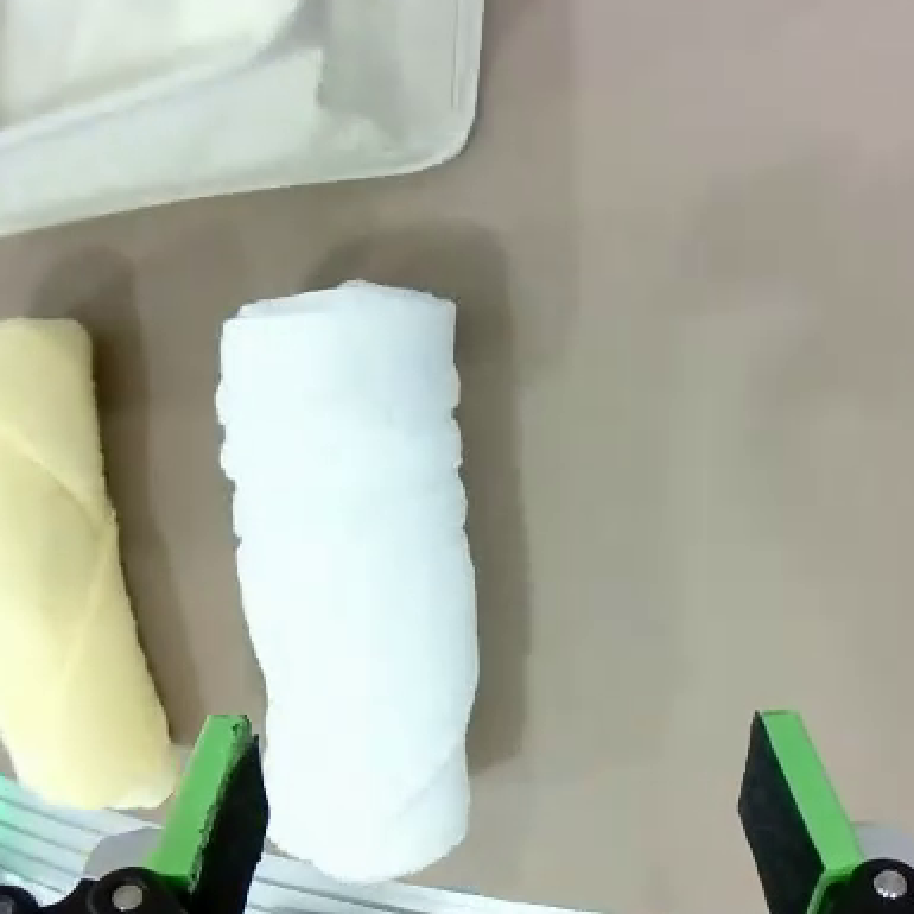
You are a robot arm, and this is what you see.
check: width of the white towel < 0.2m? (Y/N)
Y.

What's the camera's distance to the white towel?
Around 0.273m.

